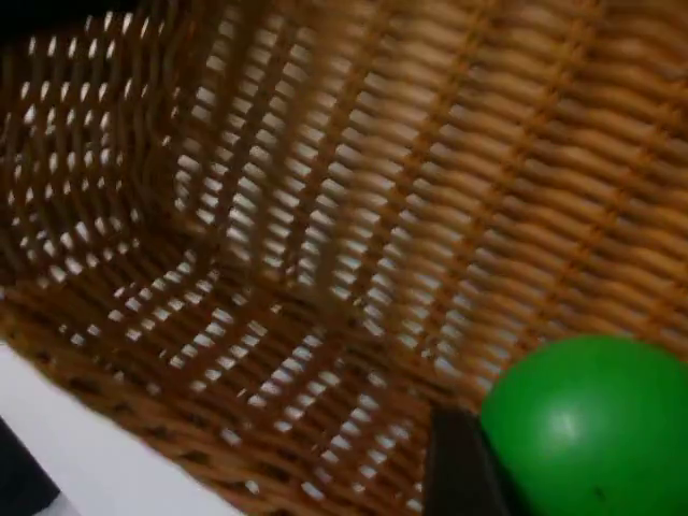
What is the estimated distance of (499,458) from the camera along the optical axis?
0.394 ft

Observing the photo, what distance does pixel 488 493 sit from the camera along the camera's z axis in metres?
0.09

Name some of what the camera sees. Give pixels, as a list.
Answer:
- green ball (587,424)

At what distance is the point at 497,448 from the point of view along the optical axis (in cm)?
12.3
